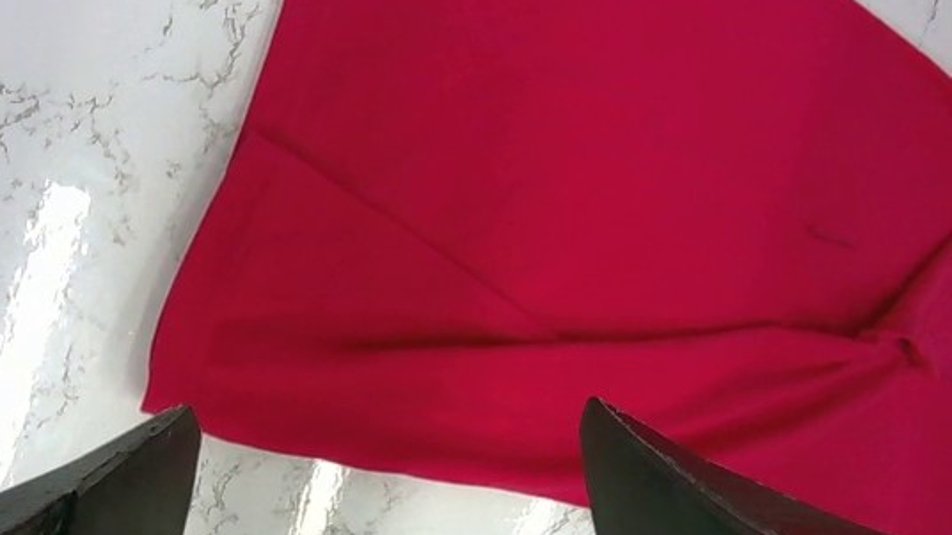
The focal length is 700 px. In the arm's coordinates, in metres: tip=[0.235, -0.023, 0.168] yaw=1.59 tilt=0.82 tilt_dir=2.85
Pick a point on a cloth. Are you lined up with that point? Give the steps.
Cloth: at (567, 153)
Spot straight below the gripper: (276, 340)
Gap right in the picture ≈ 0.140 m
Gap up in the picture ≈ 0.082 m
Picture right, in the arm's axes = (cos(yaw), sin(yaw)) = (cos(1.59), sin(1.59)) = (-0.019, 1.000)
Picture up, in the arm's axes = (-sin(yaw), cos(yaw)) = (-1.000, -0.019)
Move = gap right × picture right + gap up × picture up = 0.140 × (-0.019, 1.000) + 0.082 × (-1.000, -0.019) = (-0.085, 0.138) m
New position = tip + move = (0.235, -0.023) + (-0.085, 0.138) = (0.150, 0.115) m
Length of the move = √((-0.085)² + 0.138²) = 0.162 m
Lined up (within 0.02 m)? 0.162 ≥ 0.02, so no
